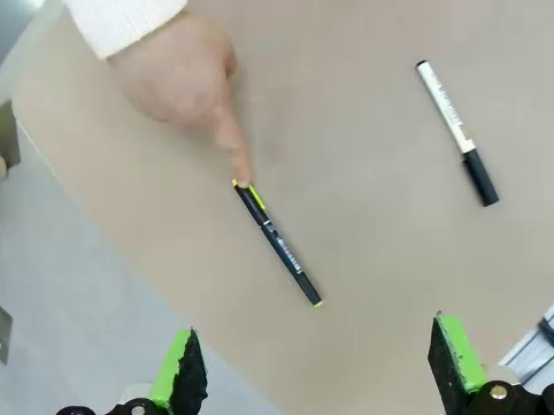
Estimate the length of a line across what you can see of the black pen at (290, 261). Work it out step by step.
Physical size ~ 12.1 cm
Edge pixels: (244, 188), (318, 306)
Apparent size = sqrt((318 - 244)**2 + (306 - 188)**2) = 139 px
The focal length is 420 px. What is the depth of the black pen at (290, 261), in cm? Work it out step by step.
Distance from the camera = focal length * physical size / apparent size = 420 * 12.1 / 139 = 36.6 cm
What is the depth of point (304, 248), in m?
0.362
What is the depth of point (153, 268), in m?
0.382
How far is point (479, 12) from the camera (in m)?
0.333
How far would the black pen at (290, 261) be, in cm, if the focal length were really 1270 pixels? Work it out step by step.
Distance from the camera = focal length * physical size / apparent size = 1270 * 12.1 / 139 = 110.6 cm
